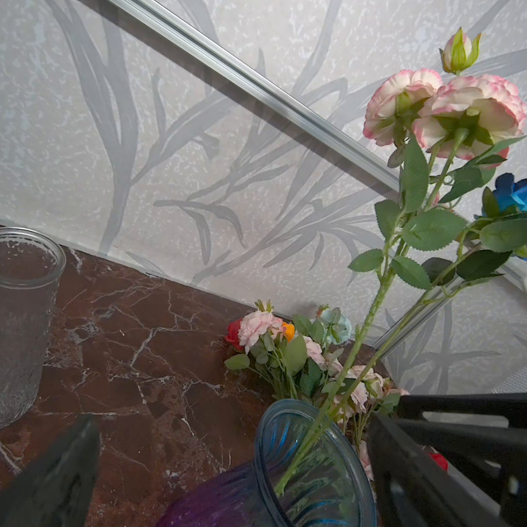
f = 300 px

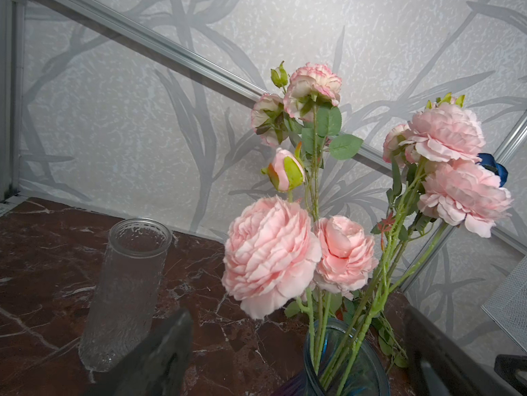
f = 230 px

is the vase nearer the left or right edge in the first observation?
Left
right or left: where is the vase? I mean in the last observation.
Right
